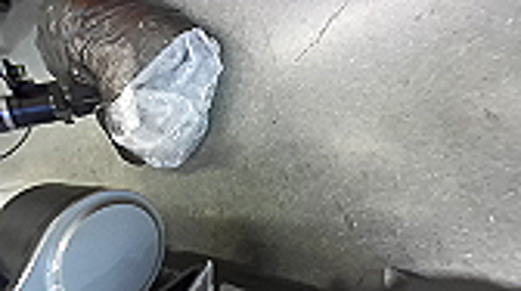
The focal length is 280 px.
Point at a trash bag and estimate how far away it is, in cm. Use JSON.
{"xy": [122, 44], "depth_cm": 44.8}
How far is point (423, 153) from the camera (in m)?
0.349
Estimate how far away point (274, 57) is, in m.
0.458
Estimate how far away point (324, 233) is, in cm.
43.5
